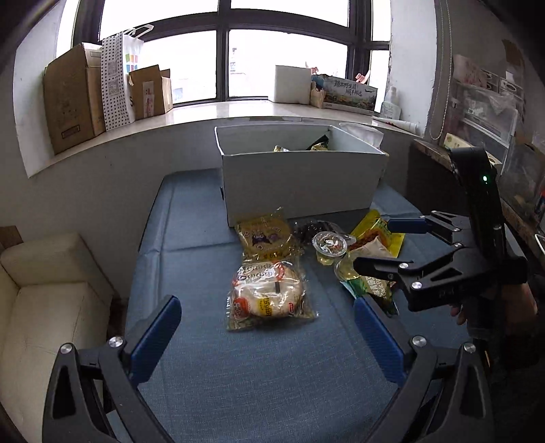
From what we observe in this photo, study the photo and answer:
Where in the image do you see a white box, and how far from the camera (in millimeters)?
(291,83), 712 millimeters

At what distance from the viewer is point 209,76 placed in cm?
76.3

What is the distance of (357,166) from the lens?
0.316 meters

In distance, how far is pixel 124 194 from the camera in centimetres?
48.5

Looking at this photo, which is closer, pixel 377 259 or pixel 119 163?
pixel 377 259

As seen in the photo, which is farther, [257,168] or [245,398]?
[257,168]

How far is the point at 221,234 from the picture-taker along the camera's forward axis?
12.50 inches

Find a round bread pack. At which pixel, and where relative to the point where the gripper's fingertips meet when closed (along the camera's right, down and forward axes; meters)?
[267, 295], offset (-0.001, 0.028, 0.088)

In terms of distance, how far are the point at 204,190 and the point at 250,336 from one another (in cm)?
32.3

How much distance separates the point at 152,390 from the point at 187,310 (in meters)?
0.104

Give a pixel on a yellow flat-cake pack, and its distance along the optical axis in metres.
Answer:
[264, 235], 0.291 metres

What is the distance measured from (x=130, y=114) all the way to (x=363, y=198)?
0.808 m

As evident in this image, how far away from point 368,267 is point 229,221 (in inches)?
8.67

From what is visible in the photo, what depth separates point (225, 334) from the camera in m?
0.200

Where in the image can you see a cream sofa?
(44,300)

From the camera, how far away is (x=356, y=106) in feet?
2.514

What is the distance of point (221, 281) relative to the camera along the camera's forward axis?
25.2 centimetres

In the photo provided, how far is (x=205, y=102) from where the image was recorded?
0.822 metres

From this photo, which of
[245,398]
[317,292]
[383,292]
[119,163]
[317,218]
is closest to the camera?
[245,398]

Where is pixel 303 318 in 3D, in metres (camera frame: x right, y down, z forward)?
(0.038, 0.090, 0.217)

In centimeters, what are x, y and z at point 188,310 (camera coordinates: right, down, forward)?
(-9.2, 8.5, 21.8)
